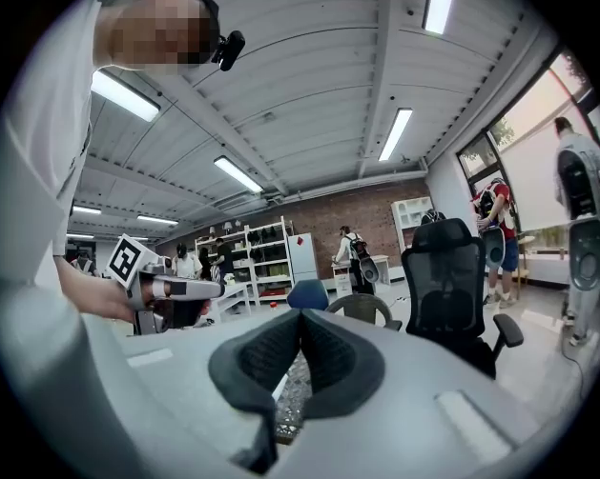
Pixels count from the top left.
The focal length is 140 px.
* **nearer of the spot at <185, 230> and the spot at <339, 221>:** spot at <339, 221>
* **sensor-to-spot at <206, 173> distance (m):** 2.3
* **the spot at <229, 314> depth (from camera) (m):** 2.5
* **farther target (the spot at <382, 149>, the spot at <332, 229>):** spot at <332, 229>
* **the spot at <189, 139> range from camera (m):** 1.5
